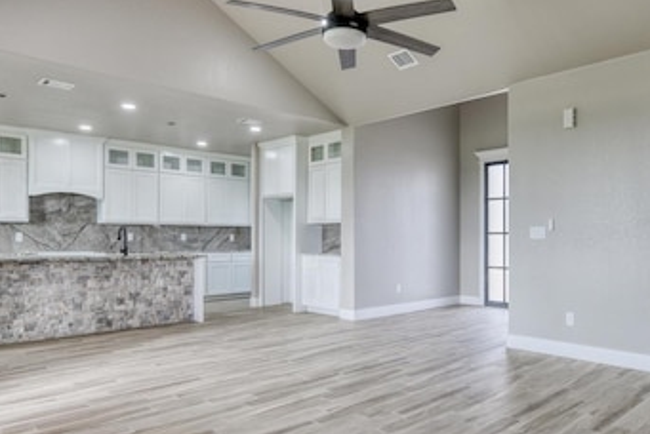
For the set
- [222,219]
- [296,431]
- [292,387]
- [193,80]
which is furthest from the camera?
[222,219]

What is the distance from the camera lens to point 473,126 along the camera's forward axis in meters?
8.41

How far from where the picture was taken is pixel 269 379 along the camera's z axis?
4053 mm

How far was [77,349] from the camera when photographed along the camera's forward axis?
5.27 metres

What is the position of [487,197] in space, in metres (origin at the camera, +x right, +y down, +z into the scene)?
(2.73, -0.32, 8.27)

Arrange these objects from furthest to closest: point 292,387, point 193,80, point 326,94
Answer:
1. point 326,94
2. point 193,80
3. point 292,387

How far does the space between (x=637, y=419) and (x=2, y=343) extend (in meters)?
5.84

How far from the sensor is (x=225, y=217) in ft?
31.1

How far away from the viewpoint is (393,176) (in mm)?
7568

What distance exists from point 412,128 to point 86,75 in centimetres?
464

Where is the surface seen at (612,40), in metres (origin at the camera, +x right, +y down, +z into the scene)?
(2.48, -1.50, 4.21)

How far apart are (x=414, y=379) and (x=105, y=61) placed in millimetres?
3946

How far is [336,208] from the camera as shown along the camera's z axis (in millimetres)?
7324

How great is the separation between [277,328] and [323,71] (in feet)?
10.4

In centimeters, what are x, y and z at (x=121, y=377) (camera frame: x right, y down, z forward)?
(-162, 131, 420)

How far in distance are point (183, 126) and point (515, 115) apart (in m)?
4.41

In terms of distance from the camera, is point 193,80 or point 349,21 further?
point 193,80

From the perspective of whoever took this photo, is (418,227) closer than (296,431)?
No

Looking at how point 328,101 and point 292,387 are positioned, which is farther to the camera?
point 328,101

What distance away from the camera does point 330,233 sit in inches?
305

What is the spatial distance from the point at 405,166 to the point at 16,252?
5766mm

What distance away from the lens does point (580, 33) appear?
4.24 metres

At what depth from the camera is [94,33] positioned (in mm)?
4828
